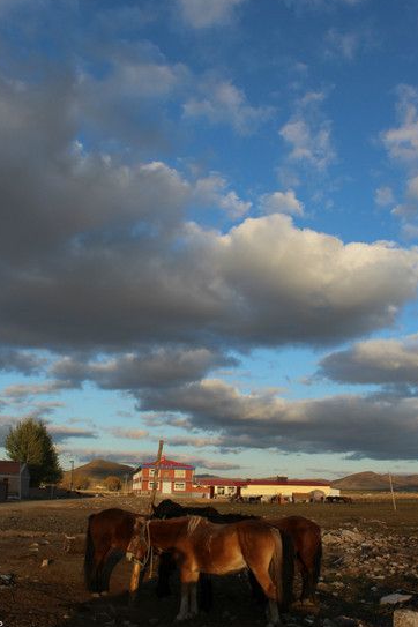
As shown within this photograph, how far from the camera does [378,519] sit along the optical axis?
4139 cm

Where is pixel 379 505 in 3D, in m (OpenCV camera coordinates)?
(22.35, 25.25, 74.38)

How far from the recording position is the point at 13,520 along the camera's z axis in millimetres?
31085

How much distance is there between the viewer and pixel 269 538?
9245 mm

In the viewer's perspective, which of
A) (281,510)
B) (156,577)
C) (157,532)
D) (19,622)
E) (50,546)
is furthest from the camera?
(281,510)

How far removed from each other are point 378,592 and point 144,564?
5803mm

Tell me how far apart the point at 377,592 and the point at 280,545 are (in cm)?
487

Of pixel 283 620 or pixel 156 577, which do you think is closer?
pixel 283 620

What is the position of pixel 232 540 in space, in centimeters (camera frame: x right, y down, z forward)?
(39, 378, 936)

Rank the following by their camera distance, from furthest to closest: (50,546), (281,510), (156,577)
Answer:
1. (281,510)
2. (50,546)
3. (156,577)

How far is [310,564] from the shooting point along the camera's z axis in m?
11.0

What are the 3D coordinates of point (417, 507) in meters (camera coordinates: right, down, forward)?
(23.52, 21.98, 63.99)

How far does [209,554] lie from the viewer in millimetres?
9435

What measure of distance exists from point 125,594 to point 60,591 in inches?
50.1

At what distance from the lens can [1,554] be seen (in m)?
14.9

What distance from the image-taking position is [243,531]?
30.7 feet

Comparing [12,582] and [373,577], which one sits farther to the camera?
[373,577]

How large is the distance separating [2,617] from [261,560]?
163 inches

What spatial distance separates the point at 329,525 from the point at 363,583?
21112 millimetres

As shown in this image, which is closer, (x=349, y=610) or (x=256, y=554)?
(x=256, y=554)

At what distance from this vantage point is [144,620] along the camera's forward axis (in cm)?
947

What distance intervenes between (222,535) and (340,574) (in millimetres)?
6771

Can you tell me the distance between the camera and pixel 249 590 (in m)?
12.1
